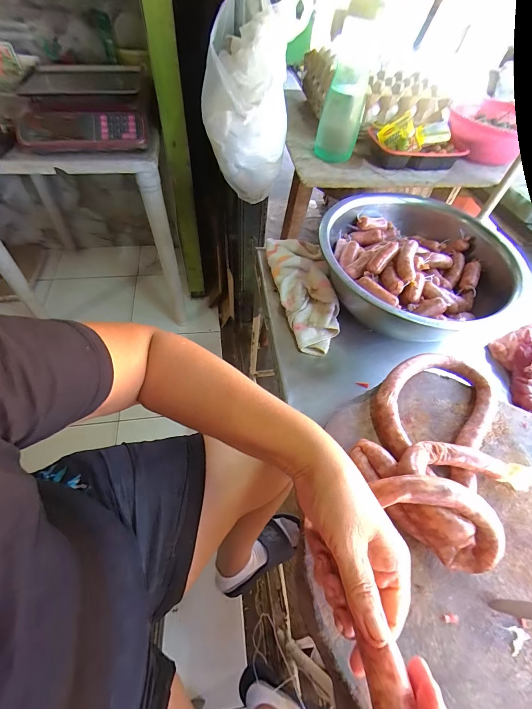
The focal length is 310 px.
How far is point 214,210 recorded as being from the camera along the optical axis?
114.5cm

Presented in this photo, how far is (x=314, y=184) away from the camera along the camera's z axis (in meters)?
0.67

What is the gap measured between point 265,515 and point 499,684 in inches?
17.13

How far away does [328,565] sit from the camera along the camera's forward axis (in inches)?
9.61

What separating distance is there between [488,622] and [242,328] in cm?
124.2

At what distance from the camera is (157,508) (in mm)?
424

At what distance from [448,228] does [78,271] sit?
1546mm

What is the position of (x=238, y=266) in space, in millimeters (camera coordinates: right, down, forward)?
(-104, -337, 1206)

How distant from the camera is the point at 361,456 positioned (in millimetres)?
351

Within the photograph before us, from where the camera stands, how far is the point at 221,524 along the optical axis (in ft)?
1.61

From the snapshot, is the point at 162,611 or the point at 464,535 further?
the point at 162,611

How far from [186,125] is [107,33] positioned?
0.937 ft

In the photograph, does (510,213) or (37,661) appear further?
(510,213)

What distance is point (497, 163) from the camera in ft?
2.56

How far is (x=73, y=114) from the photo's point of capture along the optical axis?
2.613ft

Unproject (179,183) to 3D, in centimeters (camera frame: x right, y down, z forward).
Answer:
(-30.5, -59.9, 110.5)

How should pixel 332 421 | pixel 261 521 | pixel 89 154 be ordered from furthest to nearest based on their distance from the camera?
pixel 89 154
pixel 261 521
pixel 332 421

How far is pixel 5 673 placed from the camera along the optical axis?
0.569 feet

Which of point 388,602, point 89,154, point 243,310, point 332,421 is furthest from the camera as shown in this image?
point 243,310

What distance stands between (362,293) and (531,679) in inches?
18.04

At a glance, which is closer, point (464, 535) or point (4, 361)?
point (4, 361)

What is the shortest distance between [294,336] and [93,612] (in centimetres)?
46.4

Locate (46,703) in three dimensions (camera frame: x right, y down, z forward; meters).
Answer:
(-0.135, 0.215, 0.194)
